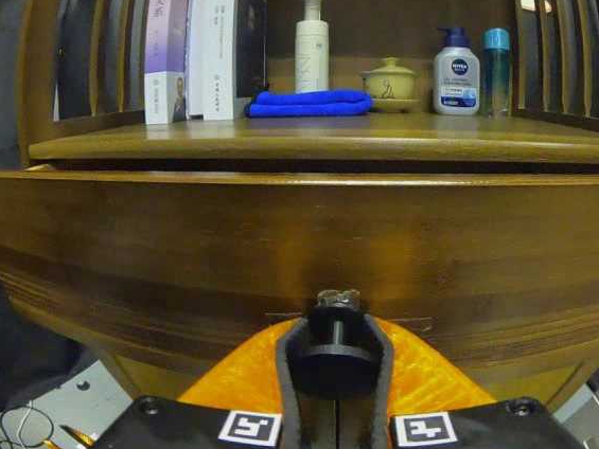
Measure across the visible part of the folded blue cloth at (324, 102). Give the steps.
Real span ≈ 13.6 cm
Endpoints: (250, 104), (372, 102)
Span in the image = √((372 − 250)² + (104 − 102)²) = 122 px
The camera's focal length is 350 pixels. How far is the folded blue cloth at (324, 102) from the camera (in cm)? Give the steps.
Depth = focal length × real span ÷ span in the image = 350 × 13.6 ÷ 122 = 39.0 cm
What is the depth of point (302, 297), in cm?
14.8
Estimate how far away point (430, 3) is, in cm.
48.0
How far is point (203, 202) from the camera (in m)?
0.137
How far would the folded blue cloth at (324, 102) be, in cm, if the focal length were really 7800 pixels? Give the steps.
Depth = focal length × real span ÷ span in the image = 7800 × 13.6 ÷ 122 = 869.5 cm
